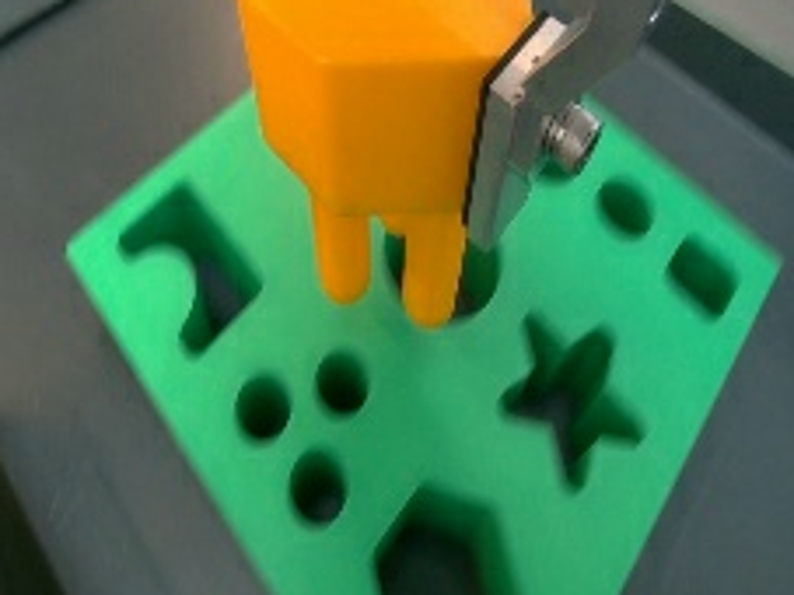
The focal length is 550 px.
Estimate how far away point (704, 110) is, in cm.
36.0
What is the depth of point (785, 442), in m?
0.266
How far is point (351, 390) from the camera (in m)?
0.244
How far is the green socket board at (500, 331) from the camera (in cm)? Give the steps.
True size ≈ 24.4 cm
Endpoints: (217, 508), (707, 203)
Size in the image = √((707 - 217)² + (508 - 203)²) = 577 px
Depth = focal length · true size / size in the image = 550 · 24.4 / 577 = 23.3 cm
